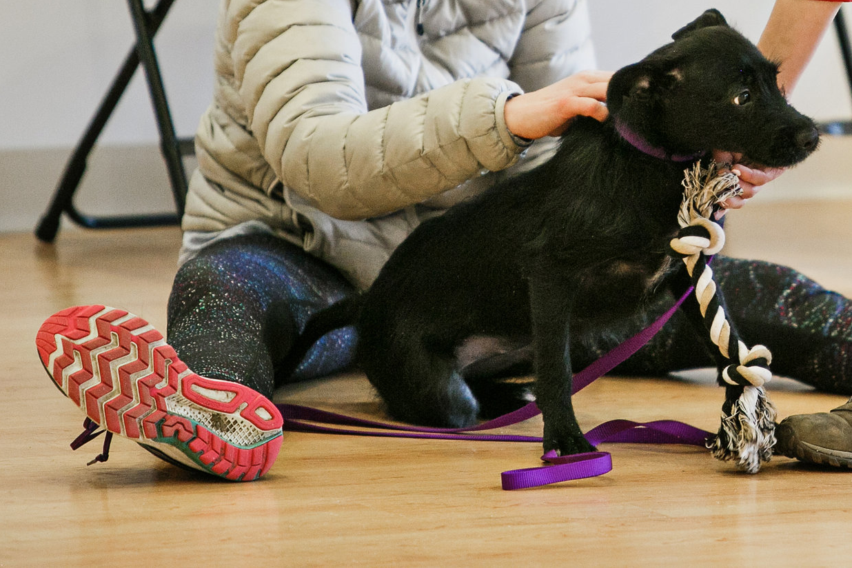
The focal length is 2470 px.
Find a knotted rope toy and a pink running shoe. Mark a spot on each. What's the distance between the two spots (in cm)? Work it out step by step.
Knotted rope toy: at (719, 324), depth: about 266.2 cm
Pink running shoe: at (156, 394), depth: about 254.9 cm
Gap across the image: about 58.2 cm
Depth gap = 266.2 - 254.9 = 11.3 cm
Straight-line distance = sqrt(gap across the image^2 + depth gap^2) = sqrt(58.2^2 + 11.3^2) = 59.3 cm
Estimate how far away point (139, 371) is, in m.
2.544
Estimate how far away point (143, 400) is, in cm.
254.5
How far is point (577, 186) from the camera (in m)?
2.684
